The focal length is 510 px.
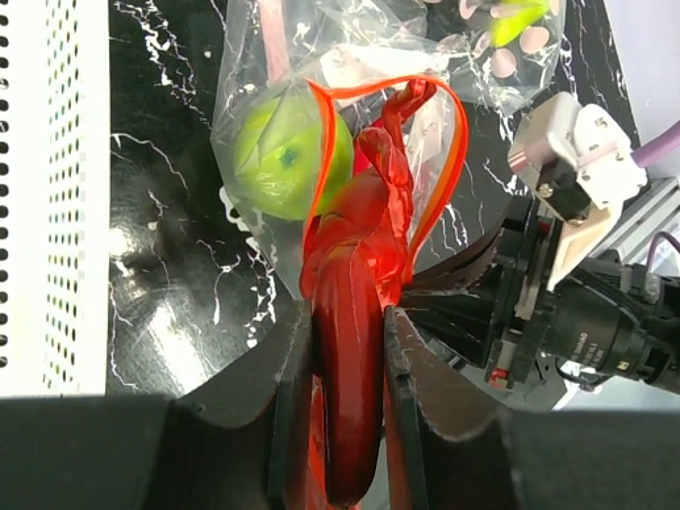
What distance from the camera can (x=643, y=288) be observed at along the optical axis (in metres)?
0.248

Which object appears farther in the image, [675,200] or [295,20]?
[675,200]

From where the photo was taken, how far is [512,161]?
21.2 cm

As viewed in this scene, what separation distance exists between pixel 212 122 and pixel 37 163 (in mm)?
112

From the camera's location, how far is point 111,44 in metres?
0.325

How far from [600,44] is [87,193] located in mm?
640

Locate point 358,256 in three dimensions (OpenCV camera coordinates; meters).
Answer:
(0.005, 0.001, 0.137)

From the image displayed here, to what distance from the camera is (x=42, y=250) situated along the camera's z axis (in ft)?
0.967

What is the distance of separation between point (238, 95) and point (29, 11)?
128 mm

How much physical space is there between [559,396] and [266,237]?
0.395 m

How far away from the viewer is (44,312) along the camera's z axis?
0.291m

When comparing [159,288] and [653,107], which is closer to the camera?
[159,288]

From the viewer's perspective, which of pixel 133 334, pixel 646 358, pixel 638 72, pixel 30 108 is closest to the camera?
pixel 646 358

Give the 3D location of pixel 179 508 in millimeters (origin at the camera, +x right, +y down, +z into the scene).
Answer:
(-14, 22, 44)

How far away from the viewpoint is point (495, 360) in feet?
0.933

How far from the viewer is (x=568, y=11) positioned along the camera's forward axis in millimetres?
595

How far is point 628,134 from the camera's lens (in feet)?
2.194

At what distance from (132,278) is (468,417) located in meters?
0.300

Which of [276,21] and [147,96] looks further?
[276,21]

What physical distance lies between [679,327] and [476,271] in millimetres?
99

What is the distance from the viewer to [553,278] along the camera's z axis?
0.770 feet

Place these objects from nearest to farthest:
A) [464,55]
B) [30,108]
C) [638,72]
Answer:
[30,108]
[464,55]
[638,72]

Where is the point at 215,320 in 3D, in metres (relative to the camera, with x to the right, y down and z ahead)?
(-0.087, 0.045, 0.360)
